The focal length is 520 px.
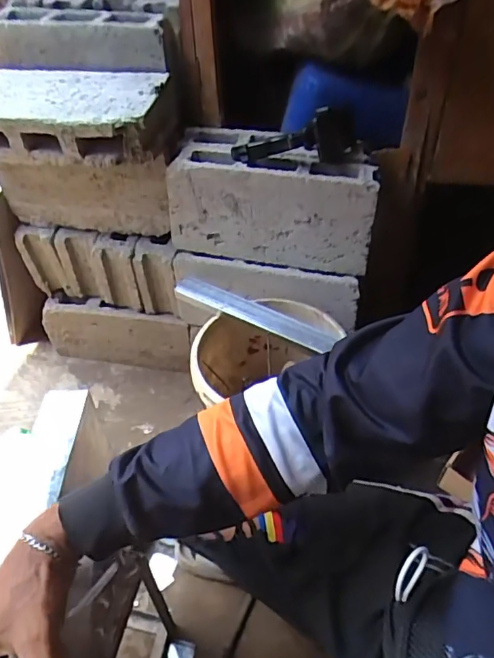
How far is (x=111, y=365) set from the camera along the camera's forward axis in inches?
56.32

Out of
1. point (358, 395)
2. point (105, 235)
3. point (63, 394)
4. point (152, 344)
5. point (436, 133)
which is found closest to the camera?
point (358, 395)

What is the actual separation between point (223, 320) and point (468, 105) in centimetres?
65.6

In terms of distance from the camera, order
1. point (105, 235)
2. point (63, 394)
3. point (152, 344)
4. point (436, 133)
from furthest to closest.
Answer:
point (152, 344) → point (105, 235) → point (436, 133) → point (63, 394)

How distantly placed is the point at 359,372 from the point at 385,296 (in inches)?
39.16

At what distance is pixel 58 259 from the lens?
1.23 meters

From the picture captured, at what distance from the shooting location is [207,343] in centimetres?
104.2

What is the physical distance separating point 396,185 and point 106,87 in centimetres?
62.6

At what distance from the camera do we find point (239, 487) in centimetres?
40.2

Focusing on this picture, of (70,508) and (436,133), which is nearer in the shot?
(70,508)

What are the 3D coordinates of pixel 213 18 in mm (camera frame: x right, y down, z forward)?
(-66, -614, 1022)

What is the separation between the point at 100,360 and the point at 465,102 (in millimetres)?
1086

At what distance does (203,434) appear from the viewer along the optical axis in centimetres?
40.9

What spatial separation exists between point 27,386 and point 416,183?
1.08 meters

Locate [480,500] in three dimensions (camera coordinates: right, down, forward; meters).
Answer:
(0.155, 0.114, 0.343)

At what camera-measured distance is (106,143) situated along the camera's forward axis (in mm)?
943

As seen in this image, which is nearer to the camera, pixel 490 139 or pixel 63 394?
pixel 63 394

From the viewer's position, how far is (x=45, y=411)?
25.43 inches

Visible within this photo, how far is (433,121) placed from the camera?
104.4 centimetres

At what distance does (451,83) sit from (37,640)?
1080 millimetres

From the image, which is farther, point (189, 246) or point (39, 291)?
point (39, 291)

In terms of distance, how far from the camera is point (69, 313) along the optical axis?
131.9 centimetres

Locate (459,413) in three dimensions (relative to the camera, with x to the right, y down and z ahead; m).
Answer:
(0.135, 0.053, 0.326)
